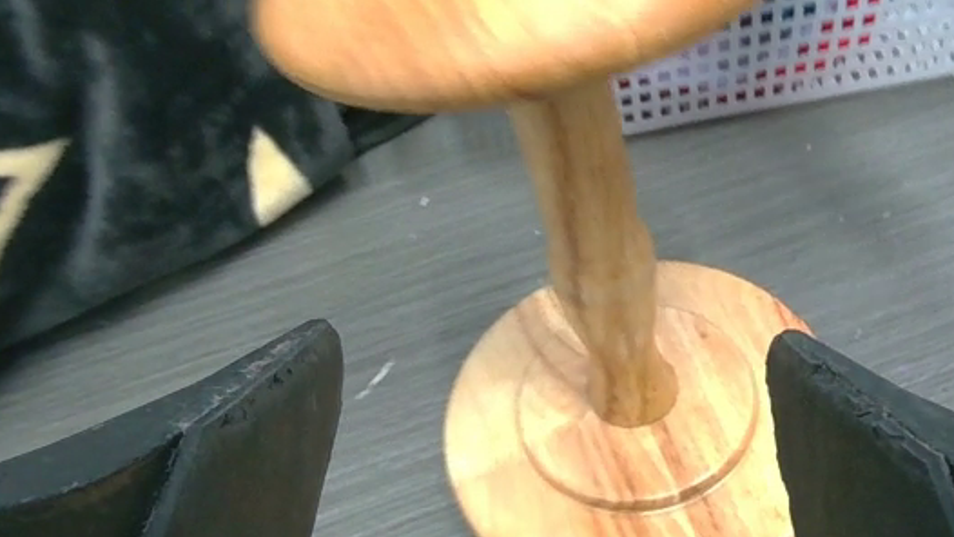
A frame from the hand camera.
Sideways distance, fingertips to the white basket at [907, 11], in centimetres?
17.3 right
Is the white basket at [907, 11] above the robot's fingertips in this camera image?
yes
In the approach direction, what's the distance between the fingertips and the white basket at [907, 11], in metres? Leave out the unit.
0.257
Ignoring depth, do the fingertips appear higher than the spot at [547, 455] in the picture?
yes
